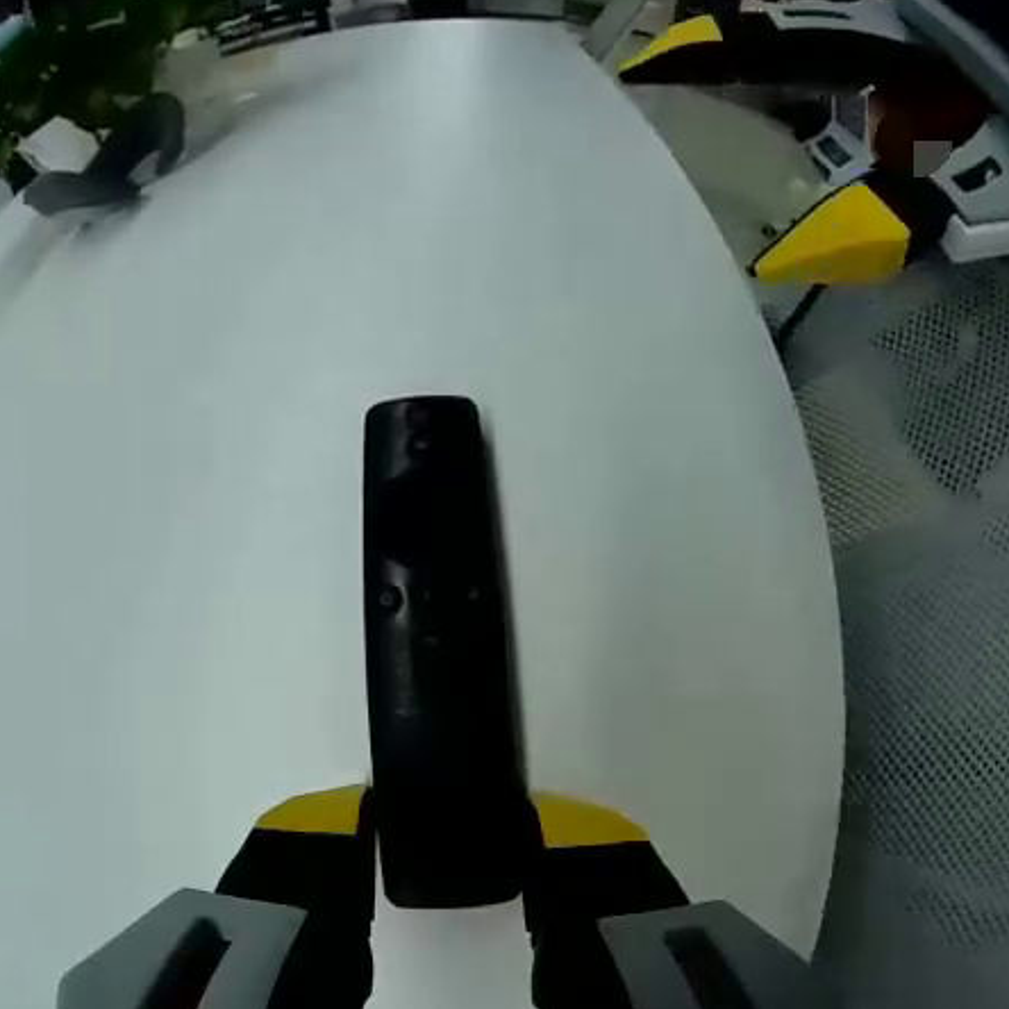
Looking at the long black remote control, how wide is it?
Around 3.6 cm

